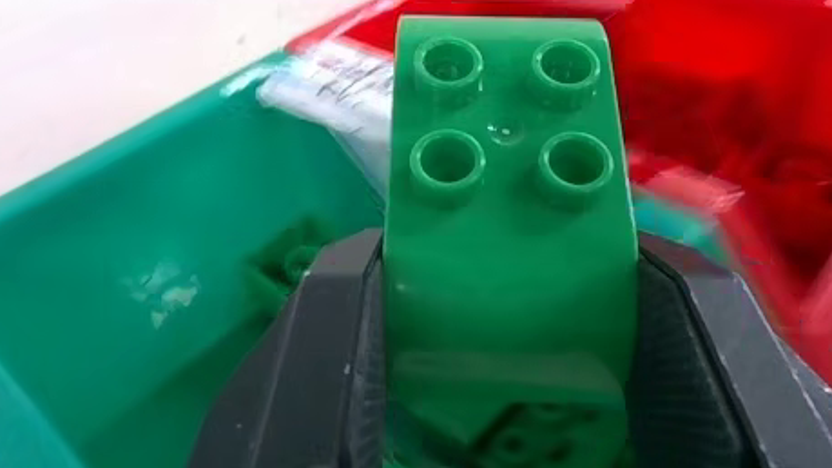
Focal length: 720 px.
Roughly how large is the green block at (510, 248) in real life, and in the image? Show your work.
Physical span ≈ 5.4 cm
Edges: (509, 397), (512, 18)
Span in pixels = √((512 - 509)² + (397 - 18)²) = 379 px
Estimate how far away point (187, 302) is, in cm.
19.7
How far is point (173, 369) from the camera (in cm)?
20.0
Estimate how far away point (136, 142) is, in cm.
17.6
